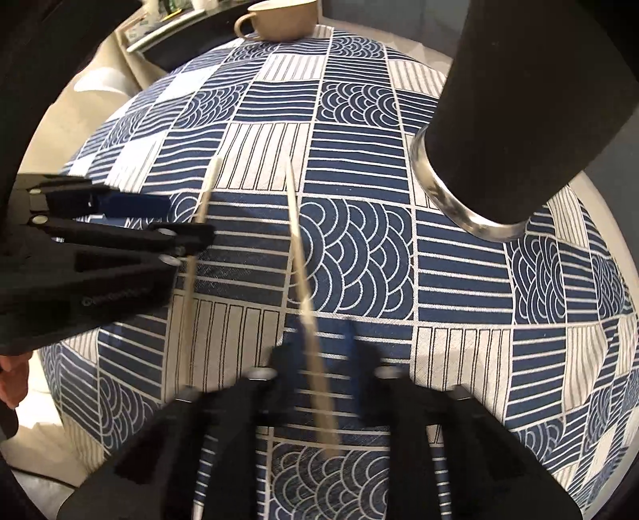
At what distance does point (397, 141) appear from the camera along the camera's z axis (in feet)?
0.558

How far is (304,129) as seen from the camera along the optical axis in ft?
0.578

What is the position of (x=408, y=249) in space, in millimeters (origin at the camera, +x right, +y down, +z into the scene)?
(54, -9, 142)

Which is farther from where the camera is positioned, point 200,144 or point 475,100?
point 200,144

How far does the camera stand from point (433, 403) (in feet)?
0.220

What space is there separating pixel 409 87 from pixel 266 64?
0.560 ft

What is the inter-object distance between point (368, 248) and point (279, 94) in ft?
0.582

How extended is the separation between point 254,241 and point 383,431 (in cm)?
13.6

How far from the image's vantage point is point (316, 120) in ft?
0.589

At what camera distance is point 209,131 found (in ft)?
0.602

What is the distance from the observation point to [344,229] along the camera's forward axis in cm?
14.7

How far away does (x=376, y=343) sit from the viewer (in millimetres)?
126

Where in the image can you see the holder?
[526, 113]

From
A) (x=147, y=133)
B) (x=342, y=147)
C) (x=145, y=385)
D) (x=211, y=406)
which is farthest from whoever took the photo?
(x=147, y=133)

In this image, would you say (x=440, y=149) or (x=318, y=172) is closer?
(x=440, y=149)

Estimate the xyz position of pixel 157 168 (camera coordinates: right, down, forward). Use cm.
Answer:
(-14.5, -8.7, 17.4)

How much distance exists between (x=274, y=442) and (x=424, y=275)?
5.13 inches

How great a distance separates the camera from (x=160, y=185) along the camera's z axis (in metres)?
0.167
